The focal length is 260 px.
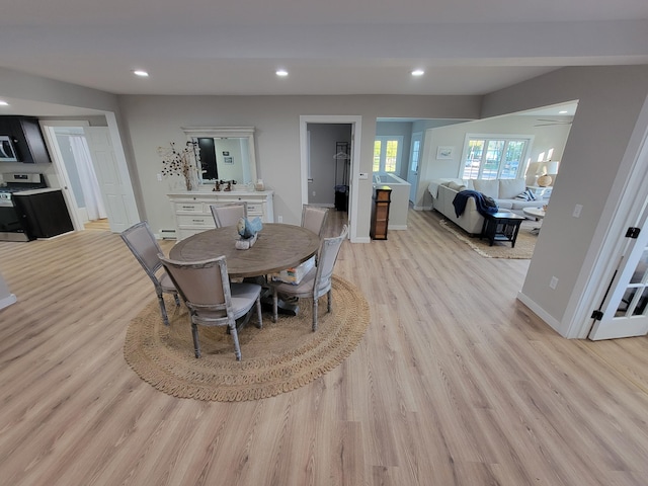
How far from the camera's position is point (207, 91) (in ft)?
12.0

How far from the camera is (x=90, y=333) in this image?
2.29 m

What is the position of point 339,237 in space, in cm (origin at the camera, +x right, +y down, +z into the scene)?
(13, -5, 213)

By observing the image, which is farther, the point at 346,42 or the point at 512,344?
the point at 512,344

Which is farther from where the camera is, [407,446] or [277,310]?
[277,310]

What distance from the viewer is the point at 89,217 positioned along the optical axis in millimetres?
5695

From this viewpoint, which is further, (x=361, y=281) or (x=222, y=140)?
(x=222, y=140)

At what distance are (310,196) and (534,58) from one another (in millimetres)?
5876

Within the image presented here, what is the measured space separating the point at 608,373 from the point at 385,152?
283 inches

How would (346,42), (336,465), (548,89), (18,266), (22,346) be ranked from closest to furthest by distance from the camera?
(336,465) < (346,42) < (22,346) < (548,89) < (18,266)

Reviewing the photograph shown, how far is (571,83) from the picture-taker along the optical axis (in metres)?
2.27

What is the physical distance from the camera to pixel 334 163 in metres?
6.80

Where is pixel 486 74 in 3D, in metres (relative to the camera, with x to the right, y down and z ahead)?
(1.72, -1.79, 2.72)

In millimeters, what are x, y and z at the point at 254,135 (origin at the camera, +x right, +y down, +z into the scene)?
(-1120, -1742, 4148)

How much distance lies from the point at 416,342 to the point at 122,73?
3984 millimetres

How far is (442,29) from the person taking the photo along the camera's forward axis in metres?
1.59

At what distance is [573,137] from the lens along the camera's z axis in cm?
221

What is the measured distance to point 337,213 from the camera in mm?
6668

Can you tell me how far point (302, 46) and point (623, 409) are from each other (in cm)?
312

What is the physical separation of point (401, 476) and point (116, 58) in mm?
3078

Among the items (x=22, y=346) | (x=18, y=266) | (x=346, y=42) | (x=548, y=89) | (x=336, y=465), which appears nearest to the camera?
(x=336, y=465)

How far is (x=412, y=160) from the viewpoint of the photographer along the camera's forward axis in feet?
25.3

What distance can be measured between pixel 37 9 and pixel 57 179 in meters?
4.70
